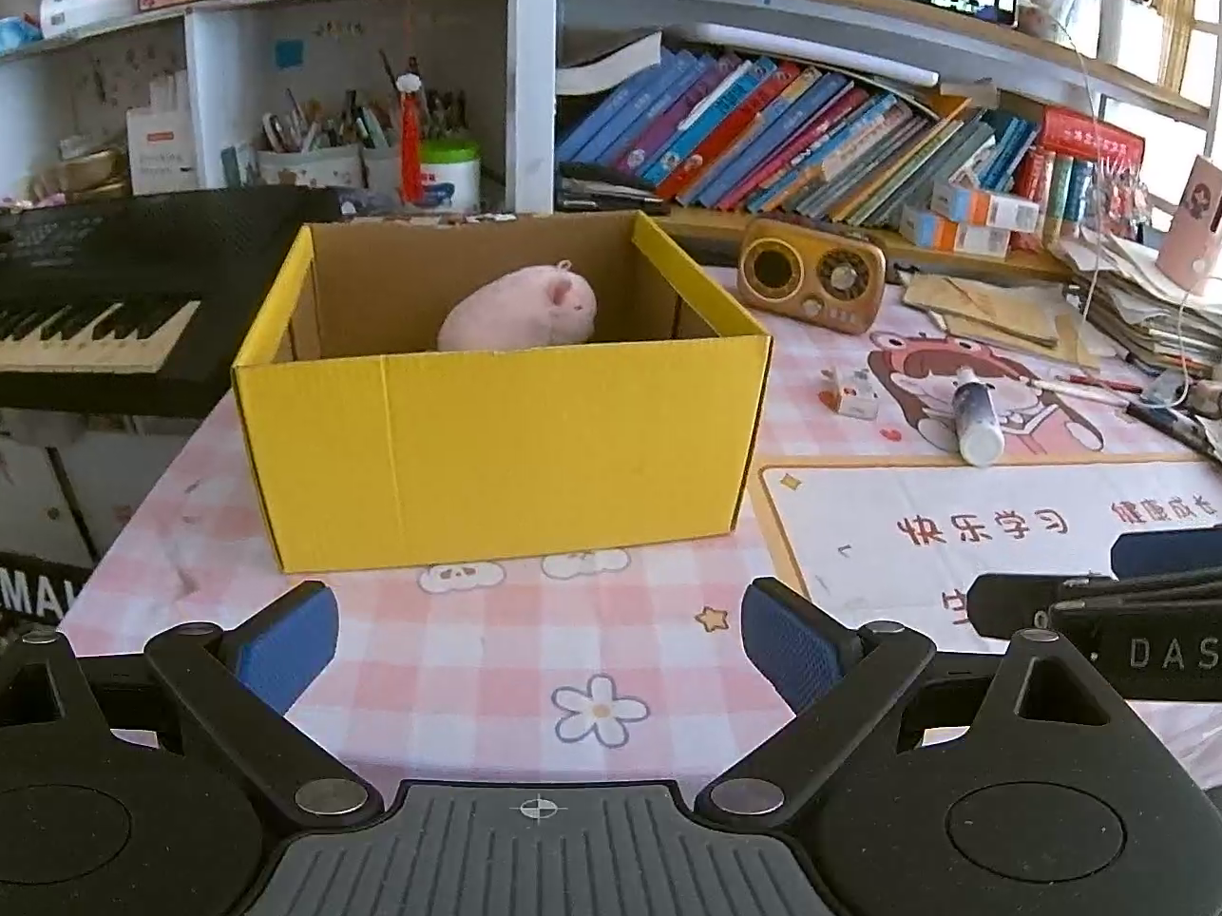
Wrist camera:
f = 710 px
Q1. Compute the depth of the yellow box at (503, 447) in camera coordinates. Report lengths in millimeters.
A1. I'd say 315 mm.

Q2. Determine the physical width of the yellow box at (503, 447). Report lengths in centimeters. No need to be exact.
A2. About 24 cm across.

